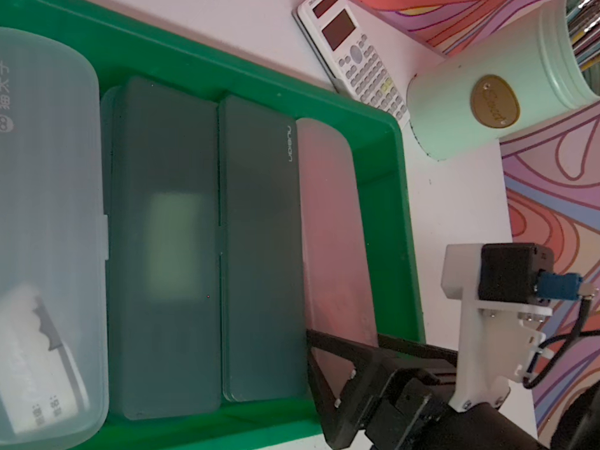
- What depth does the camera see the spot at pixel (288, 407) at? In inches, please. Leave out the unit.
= 11.9
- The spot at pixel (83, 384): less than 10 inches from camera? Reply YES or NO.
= YES.
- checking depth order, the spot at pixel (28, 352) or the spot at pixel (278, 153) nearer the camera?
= spot at pixel (28, 352)
